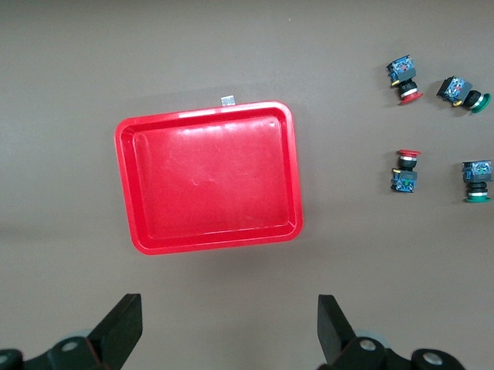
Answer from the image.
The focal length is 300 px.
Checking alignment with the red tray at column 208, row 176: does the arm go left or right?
Left!
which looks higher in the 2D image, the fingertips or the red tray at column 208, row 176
The red tray at column 208, row 176 is higher in the 2D image.
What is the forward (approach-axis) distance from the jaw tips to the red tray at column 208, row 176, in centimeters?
42.7 cm more.
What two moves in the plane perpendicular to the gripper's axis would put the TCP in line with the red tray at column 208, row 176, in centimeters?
It's 7.1 cm to the left and 4.7 cm up.
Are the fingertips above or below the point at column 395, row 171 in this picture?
In the picture, the fingertips are below the point at column 395, row 171.
